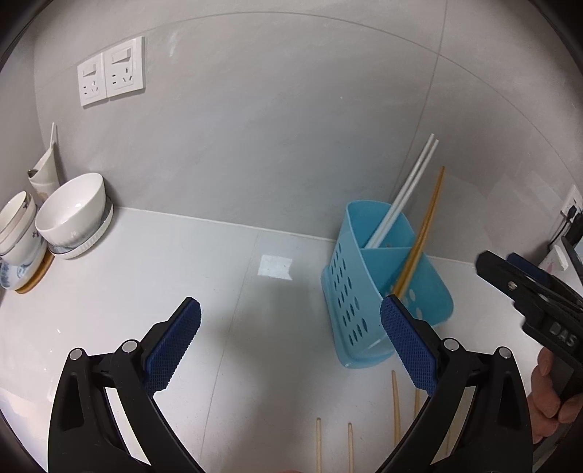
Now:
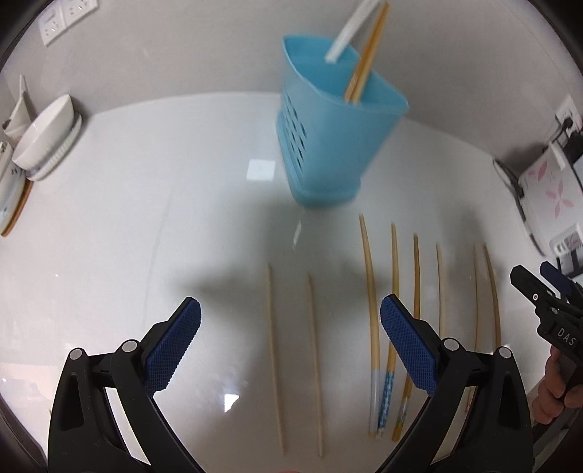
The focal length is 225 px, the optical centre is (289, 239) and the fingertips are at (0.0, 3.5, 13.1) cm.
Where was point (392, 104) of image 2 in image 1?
[440, 307]
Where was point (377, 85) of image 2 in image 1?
[426, 277]
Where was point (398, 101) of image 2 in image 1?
[446, 302]
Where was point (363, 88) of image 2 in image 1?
[411, 279]
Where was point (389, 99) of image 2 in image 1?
[437, 299]
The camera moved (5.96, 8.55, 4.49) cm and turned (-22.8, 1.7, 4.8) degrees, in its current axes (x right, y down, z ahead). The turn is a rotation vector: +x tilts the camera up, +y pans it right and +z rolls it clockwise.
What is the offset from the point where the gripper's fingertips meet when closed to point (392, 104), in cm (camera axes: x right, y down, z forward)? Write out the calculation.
In image 1: (440, 307)
Lens distortion: too large to triangulate
Depth ≈ 15.0 cm
Right of the camera ≈ 8.7 cm
Down from the camera ≈ -11.3 cm
Offset = (right, down, depth) - fingertips = (8.7, -11.3, 15.0) - (0.0, 3.5, 13.1) = (8.7, -14.8, 1.9) cm
Between the fingers? no
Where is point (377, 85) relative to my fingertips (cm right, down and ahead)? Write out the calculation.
In image 1: (426, 277)
Lens distortion: too large to triangulate
Depth ≈ 16.4 cm
Right of the camera ≈ 8.4 cm
Down from the camera ≈ -14.5 cm
Offset = (right, down, depth) - fingertips = (8.4, -14.5, 16.4) - (0.0, 3.5, 13.1) = (8.4, -18.0, 3.3) cm
Between the fingers? no
